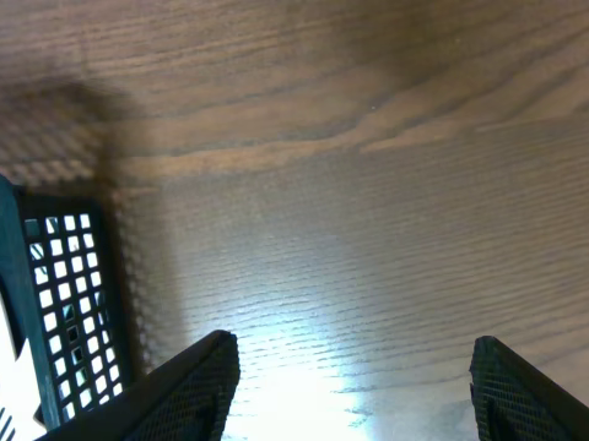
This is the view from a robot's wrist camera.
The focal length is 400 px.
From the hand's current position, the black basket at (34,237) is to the left.
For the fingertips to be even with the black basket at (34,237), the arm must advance 104 mm.
